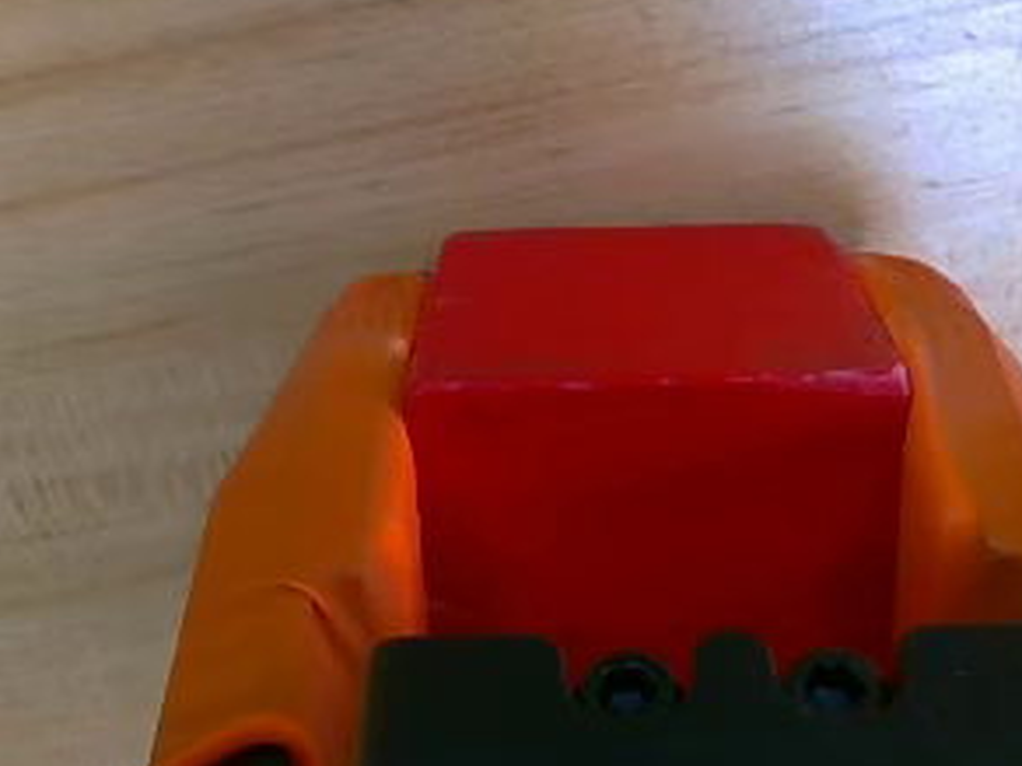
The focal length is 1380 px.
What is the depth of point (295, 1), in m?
0.144
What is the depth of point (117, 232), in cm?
15.3
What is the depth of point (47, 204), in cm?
15.2
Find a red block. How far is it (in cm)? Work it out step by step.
Pixel: (652, 417)
Edges: (416, 458), (902, 443)
Size in pixels = √((902 − 416)² + (458 − 443)²) = 486 px
Real size ≈ 3.8 cm
Depth = focal length × real size / size in pixels = 1380 × 3.8 / 486 = 10.8 cm
